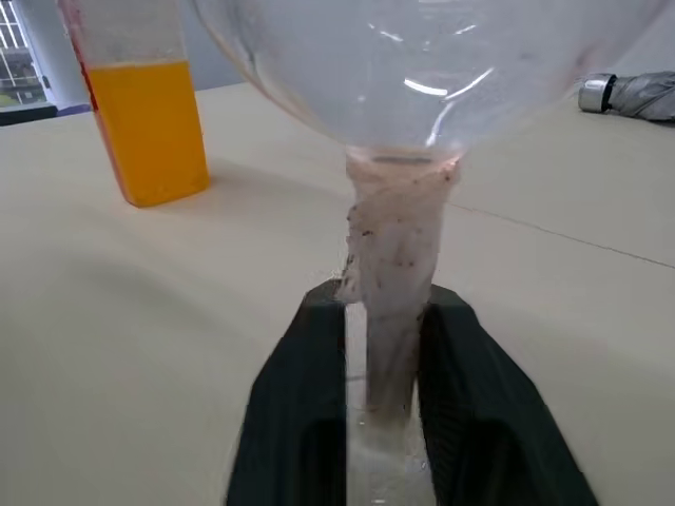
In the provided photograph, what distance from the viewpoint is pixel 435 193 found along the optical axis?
6.8 centimetres

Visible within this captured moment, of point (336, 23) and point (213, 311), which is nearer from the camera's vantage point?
point (336, 23)

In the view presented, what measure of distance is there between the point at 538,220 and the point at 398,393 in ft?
0.60

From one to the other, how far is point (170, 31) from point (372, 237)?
9.98 inches

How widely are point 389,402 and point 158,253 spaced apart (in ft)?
0.57

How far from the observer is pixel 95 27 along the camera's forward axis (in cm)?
22.8

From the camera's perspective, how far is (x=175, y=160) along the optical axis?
0.28 meters

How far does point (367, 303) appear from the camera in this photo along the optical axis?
0.07 m

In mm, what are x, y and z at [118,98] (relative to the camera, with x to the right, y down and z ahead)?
(-128, -93, 248)

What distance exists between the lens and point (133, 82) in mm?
250

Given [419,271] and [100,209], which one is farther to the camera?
[100,209]

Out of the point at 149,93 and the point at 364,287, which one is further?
the point at 149,93

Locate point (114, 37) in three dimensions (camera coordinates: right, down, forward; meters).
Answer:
(-0.125, -0.123, 0.236)

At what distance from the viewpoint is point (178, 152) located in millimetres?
280

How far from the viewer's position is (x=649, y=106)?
15.43 inches

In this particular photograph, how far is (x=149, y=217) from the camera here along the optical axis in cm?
26.4

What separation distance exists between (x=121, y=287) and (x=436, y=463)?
170 mm

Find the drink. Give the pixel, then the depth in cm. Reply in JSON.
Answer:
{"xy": [148, 125], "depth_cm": 26.3}
